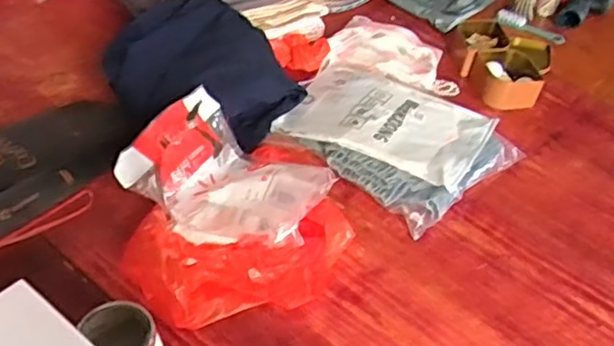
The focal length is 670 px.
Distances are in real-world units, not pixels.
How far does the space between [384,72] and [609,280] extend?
0.510 meters

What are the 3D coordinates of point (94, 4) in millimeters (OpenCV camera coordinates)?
(-396, -316, 1260)

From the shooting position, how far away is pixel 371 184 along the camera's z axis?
96.7 cm

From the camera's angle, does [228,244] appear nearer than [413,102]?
Yes

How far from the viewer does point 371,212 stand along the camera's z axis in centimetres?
96.0

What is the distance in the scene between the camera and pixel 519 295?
89.4cm

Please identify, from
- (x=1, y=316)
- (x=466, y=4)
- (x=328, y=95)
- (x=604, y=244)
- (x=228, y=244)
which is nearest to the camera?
(x=1, y=316)

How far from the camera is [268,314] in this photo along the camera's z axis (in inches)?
32.60

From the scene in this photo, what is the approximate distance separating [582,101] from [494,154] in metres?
0.293

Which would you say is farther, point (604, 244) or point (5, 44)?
point (5, 44)

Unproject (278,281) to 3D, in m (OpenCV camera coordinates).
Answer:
(-0.035, 0.133, 0.825)

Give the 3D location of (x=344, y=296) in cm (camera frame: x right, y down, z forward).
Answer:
(4.9, 15.9, 86.1)

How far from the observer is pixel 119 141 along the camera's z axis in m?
0.965

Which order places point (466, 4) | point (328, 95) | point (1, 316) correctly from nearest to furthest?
point (1, 316) < point (328, 95) < point (466, 4)

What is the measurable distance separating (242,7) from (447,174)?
466 millimetres

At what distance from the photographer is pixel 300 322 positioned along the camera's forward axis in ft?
2.701

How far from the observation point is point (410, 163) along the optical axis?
0.975 metres

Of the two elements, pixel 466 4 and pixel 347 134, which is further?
pixel 466 4

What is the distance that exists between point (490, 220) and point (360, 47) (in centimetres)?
41.4

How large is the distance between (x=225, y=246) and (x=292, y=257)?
0.278ft

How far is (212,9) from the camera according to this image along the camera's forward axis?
101.9 centimetres

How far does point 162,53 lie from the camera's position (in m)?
0.931

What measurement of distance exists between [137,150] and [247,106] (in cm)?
17.1
